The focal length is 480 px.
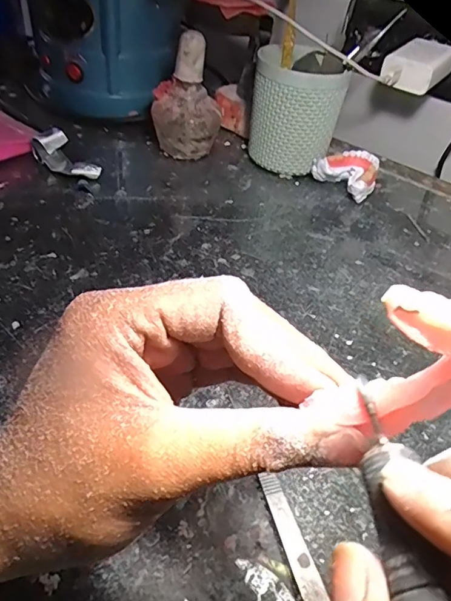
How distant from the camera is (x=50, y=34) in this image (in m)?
0.52

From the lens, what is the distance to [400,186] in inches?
21.21

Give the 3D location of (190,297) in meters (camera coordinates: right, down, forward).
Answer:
(-0.011, -0.001, 0.154)

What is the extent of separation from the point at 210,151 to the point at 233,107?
0.226ft

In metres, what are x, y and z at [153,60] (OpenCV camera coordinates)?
(-0.083, -0.274, 0.547)

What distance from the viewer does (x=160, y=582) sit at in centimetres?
22.2

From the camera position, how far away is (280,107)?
470 millimetres

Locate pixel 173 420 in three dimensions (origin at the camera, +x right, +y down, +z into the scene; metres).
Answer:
(-0.016, 0.037, 0.147)

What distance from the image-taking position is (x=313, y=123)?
0.48 meters

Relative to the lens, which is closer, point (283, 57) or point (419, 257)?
point (419, 257)

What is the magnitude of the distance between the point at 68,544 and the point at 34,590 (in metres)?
0.09

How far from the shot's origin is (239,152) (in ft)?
1.82

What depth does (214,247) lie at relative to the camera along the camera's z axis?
41.5 cm

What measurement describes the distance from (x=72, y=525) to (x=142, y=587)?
10.1 centimetres

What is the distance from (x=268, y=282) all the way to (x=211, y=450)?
0.842 feet

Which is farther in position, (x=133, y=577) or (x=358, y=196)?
(x=358, y=196)

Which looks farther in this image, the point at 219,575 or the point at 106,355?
the point at 219,575

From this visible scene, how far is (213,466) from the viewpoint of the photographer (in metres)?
0.14

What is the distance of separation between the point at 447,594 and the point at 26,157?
49.5 cm

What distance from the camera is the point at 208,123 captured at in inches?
19.57

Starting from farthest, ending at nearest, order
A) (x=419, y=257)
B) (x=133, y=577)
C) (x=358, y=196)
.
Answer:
1. (x=358, y=196)
2. (x=419, y=257)
3. (x=133, y=577)

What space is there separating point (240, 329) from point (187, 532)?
138 millimetres

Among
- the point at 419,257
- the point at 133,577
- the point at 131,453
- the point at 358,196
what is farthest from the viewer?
the point at 358,196
